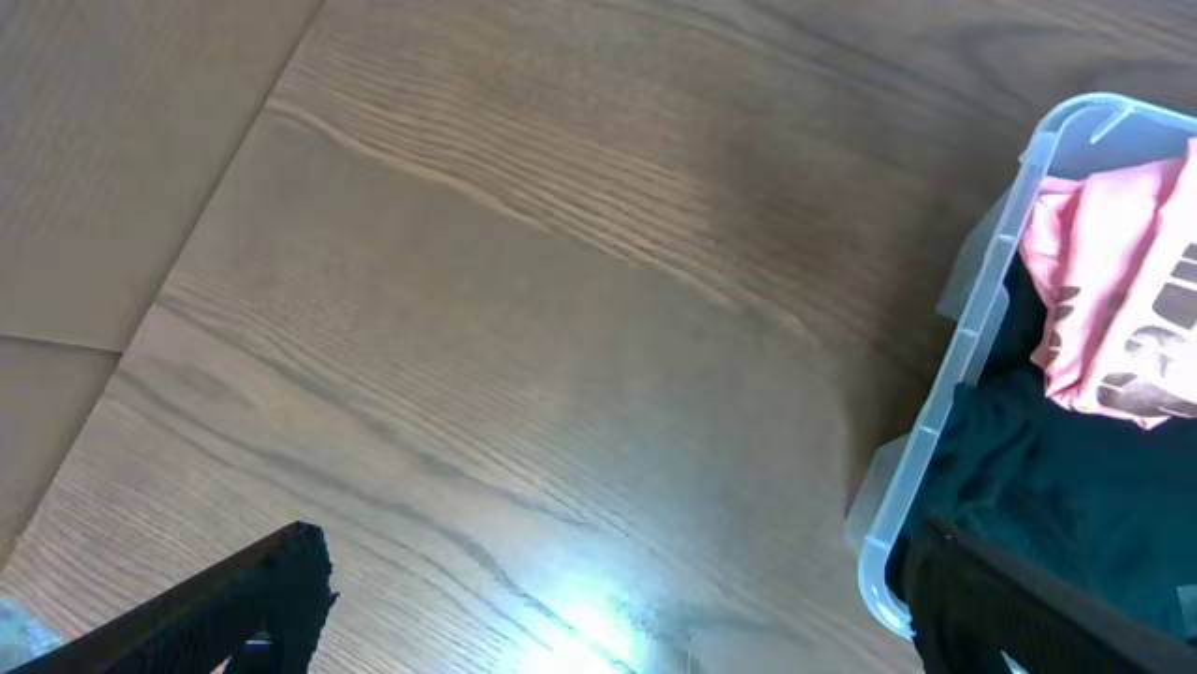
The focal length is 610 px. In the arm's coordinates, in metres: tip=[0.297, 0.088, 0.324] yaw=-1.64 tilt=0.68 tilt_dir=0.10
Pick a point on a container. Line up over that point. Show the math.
Container: at (1108, 131)
Going straight down, the gripper lands at: (667, 486)
Offset right in the image ≈ 0.235 m
Offset up in the image ≈ 0.185 m
Image right, in the arm's axes = (cos(yaw), sin(yaw)) = (cos(-1.64), sin(-1.64)) = (-0.069, -0.998)
Image up, in the arm's axes = (-sin(yaw), cos(yaw)) = (0.998, -0.069)
Move = offset right × image right + offset up × image up = 0.235 × (-0.069, -0.998) + 0.185 × (0.998, -0.069) = (0.168, -0.247) m
Target = tip + move = (0.297, 0.088) + (0.168, -0.247) = (0.465, -0.159) m
Distance to move = √(0.168² + (-0.247)²) = 0.299 m
Lined up already (within 0.02 m)? 0.299 ≥ 0.02, so no
